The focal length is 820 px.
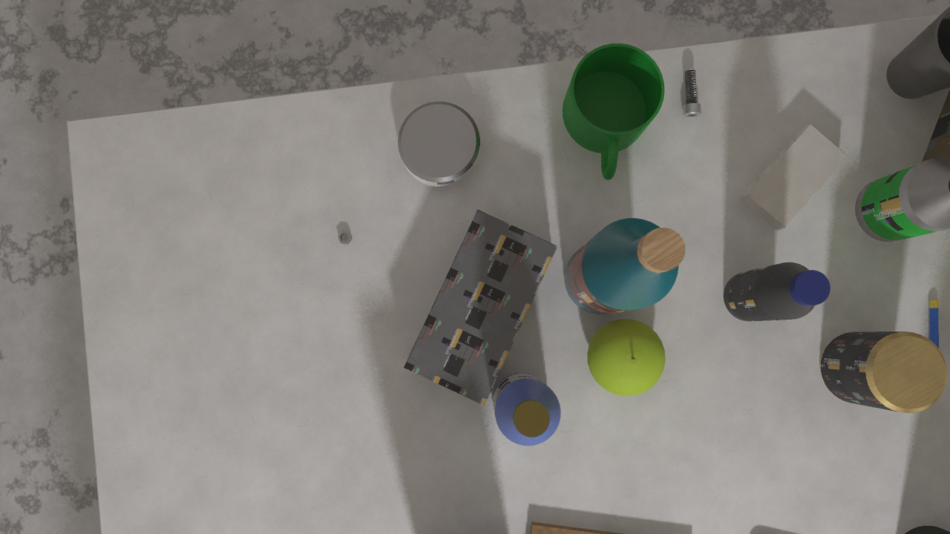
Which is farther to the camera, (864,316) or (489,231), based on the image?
(864,316)

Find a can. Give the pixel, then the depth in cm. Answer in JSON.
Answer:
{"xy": [439, 144], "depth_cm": 84.4}

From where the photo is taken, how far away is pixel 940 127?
0.862m

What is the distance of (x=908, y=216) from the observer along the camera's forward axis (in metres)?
0.776

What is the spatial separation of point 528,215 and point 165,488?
18.64 inches

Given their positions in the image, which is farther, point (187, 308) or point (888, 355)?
point (187, 308)

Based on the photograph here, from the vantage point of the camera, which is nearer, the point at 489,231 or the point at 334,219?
the point at 489,231

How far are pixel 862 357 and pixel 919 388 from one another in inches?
2.11

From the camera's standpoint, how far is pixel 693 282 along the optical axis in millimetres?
866

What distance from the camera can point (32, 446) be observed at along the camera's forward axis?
1.618 m

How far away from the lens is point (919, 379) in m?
0.747

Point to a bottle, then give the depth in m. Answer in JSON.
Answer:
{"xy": [525, 409], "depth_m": 0.678}

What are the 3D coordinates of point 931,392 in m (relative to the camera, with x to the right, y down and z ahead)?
(0.414, 0.114, 0.746)

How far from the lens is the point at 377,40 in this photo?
5.510ft

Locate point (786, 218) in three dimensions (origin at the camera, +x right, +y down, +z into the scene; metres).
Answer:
(0.320, -0.050, 0.844)

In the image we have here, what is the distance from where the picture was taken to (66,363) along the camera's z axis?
5.350 ft

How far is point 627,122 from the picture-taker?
87.6cm

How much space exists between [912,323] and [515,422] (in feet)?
1.534

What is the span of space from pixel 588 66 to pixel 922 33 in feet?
1.064
